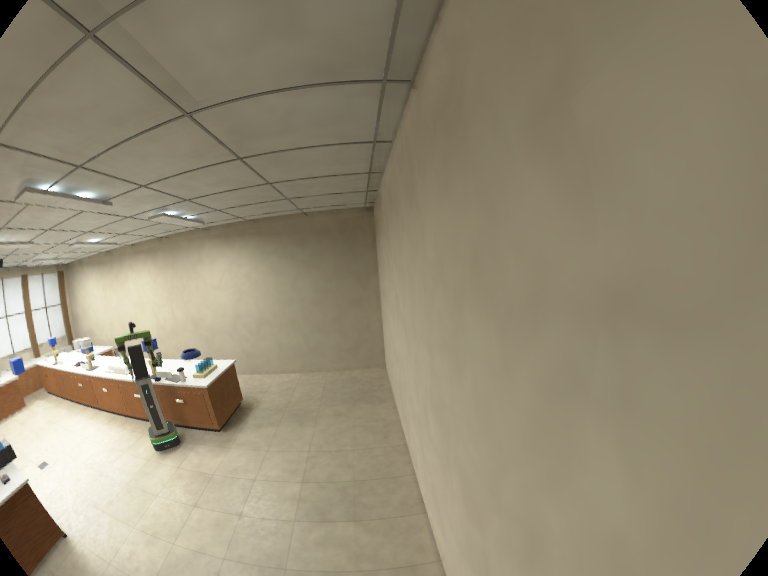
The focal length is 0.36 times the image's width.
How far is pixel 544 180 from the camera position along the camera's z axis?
49.3cm

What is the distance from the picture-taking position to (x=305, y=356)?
5.80m

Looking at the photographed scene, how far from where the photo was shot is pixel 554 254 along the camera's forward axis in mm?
501

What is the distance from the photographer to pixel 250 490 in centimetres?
227.7

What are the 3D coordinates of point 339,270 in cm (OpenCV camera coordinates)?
(-92.4, -36.3, 567.5)

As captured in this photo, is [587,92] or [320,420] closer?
[587,92]

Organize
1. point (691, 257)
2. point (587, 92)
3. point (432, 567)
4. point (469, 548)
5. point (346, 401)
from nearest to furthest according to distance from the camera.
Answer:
point (691, 257)
point (587, 92)
point (469, 548)
point (432, 567)
point (346, 401)

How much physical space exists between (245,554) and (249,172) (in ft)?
12.66

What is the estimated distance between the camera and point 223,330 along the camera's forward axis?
18.230 feet

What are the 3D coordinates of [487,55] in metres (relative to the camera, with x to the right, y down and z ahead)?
(0.302, -0.677, 0.562)

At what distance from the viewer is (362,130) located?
6.683 ft

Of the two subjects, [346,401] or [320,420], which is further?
[346,401]

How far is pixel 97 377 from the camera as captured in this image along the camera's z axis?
117.84 inches

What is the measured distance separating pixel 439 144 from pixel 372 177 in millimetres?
2527

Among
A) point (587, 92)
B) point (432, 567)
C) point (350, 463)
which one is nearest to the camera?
point (587, 92)

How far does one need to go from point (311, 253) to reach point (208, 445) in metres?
4.11

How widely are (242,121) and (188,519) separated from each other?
12.282 feet

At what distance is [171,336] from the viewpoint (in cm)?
542.7

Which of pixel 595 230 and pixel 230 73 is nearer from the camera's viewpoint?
pixel 595 230

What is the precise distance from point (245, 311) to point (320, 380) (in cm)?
224.3

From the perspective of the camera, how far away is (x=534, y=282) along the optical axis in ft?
1.92

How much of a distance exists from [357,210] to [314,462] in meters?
4.66

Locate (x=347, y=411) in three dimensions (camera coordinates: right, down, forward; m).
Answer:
(-0.595, 2.012, 4.164)
